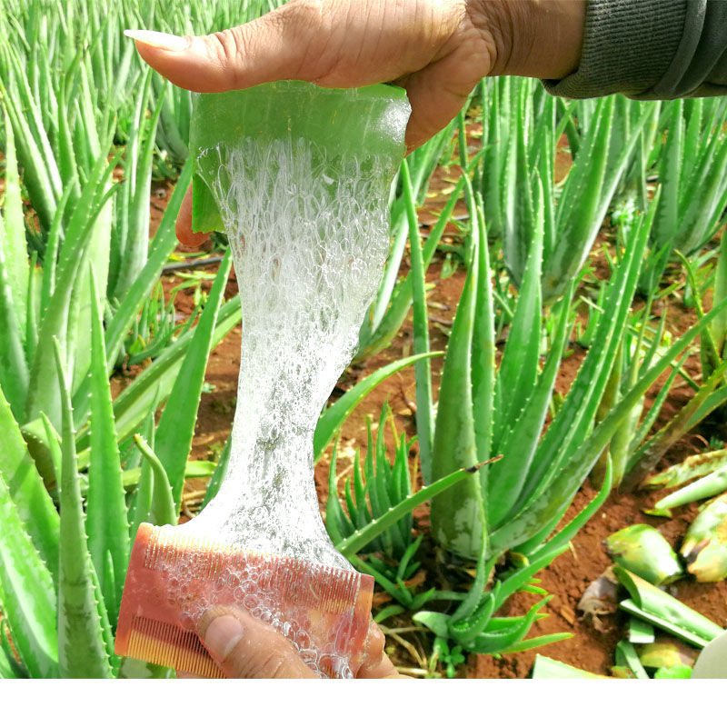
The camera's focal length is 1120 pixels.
Taking depth into account, what's the distance between the surface at (143, 594) and the aloe leaf seen at (105, 472)?
17.8 cm

Distance from camera to the chopped aloe leaf piece seen at (665, 611): does it exceed 200 cm?
no

Can you tell if the aloe leaf seen at (105, 472) is more than 90 cm away from the camera?
yes

